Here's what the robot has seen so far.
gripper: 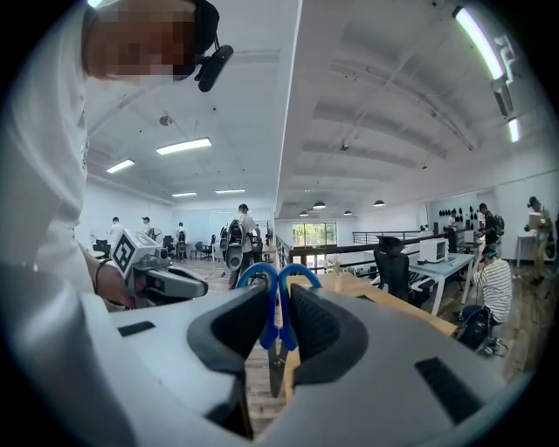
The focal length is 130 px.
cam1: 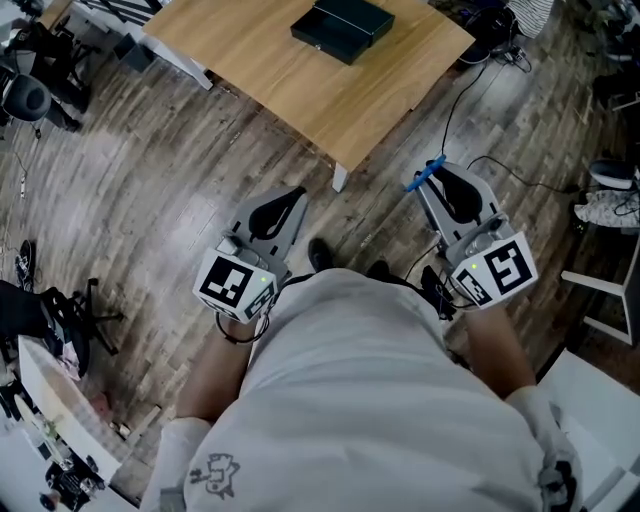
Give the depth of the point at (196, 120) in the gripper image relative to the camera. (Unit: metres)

2.19 m.

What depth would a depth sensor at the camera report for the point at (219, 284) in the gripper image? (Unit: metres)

2.84 m.

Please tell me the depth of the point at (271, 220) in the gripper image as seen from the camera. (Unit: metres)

5.88 m.

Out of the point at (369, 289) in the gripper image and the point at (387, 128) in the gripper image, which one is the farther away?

The point at (387, 128) in the gripper image.

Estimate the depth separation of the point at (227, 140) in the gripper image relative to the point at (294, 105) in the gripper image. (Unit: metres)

2.35 m.

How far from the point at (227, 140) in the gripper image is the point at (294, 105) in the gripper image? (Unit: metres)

3.09 m.

